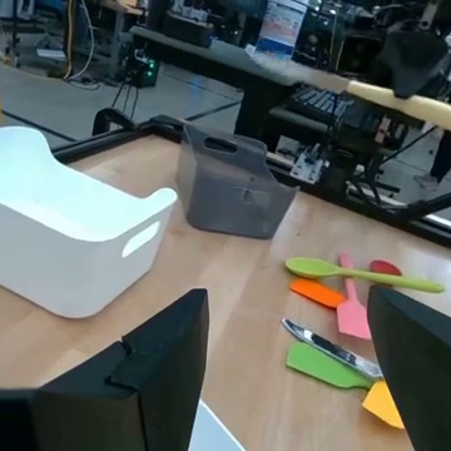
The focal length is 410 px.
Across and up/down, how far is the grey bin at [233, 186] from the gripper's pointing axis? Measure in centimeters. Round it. 3 centimeters to the left and 6 centimeters down
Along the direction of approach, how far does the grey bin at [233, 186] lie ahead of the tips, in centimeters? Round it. 37 centimeters
